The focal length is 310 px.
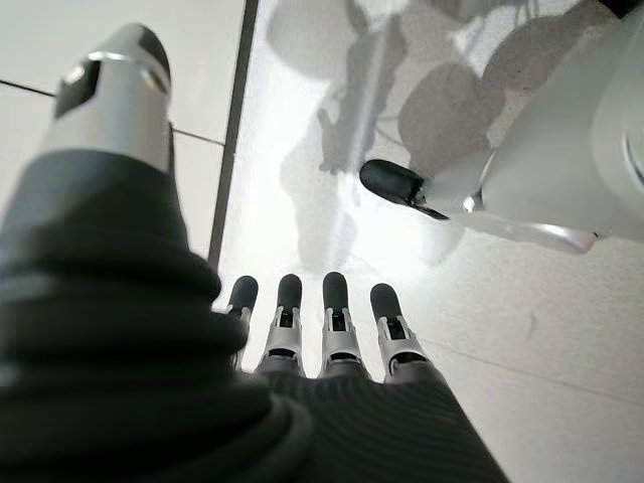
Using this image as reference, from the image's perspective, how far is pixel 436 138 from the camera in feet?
1.86

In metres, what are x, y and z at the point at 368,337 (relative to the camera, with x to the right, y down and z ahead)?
(0.136, 0.227, 0.633)

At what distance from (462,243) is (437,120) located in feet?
0.75

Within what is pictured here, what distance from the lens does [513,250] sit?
1.898 feet

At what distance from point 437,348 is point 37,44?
706 mm

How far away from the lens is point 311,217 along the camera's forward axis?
2.031 ft

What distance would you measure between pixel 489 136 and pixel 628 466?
0.66 metres

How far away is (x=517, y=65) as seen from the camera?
1.750 feet

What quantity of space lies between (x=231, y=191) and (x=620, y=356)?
757mm

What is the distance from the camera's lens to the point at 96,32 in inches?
11.62

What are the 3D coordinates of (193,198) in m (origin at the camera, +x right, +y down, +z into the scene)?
(-0.175, -0.041, 0.521)

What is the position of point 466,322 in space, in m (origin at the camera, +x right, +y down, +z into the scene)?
(0.313, 0.187, 0.609)

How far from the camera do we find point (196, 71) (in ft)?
1.46

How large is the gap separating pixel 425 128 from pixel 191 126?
395 millimetres

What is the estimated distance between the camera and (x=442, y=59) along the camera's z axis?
21.61 inches

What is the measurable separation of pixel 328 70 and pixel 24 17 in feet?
1.45

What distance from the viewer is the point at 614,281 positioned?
0.56m

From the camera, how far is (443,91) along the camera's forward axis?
0.56 meters
